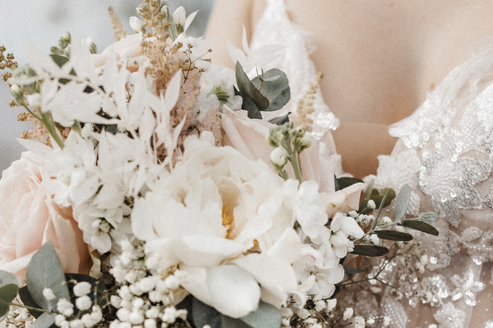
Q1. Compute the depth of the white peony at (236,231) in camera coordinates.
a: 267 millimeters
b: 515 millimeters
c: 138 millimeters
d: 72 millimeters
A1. b

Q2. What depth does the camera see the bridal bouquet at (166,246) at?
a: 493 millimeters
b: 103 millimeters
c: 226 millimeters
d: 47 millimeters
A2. a

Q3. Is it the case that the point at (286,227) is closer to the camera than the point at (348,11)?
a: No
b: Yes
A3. b

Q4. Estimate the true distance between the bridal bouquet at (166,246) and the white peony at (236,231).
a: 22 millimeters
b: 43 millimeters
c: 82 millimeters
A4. b

